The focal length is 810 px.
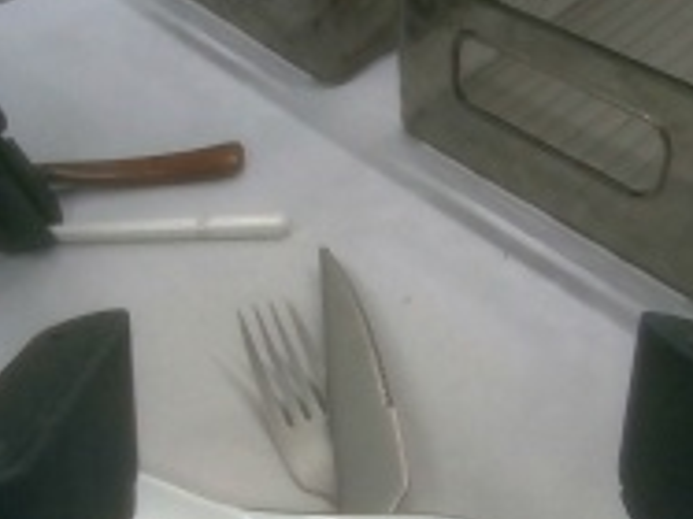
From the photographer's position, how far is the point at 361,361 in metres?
0.251

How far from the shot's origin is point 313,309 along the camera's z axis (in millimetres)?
283

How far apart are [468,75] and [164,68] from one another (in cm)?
15.9

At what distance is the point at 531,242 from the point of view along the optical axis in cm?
29.5

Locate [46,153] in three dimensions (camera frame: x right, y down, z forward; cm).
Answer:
(-13.3, -4.6, 35.4)

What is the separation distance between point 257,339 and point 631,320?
125mm

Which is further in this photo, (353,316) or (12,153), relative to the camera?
(12,153)

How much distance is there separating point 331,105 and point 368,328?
0.440 feet

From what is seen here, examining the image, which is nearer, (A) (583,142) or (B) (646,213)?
(B) (646,213)

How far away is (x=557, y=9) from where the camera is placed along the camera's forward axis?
0.378m

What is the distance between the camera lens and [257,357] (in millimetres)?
270

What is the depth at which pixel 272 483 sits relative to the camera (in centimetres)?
23.8

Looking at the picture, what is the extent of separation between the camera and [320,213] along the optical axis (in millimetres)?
314

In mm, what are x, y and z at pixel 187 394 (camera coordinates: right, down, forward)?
(-53, 45, 263)

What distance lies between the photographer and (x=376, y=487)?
22.2 centimetres

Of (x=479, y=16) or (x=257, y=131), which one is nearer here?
(x=479, y=16)

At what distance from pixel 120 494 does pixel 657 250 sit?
21.9cm

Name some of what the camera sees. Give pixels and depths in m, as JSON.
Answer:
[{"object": "fork", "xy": [287, 379], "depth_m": 0.263}, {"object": "knife", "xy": [365, 402], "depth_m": 0.241}]
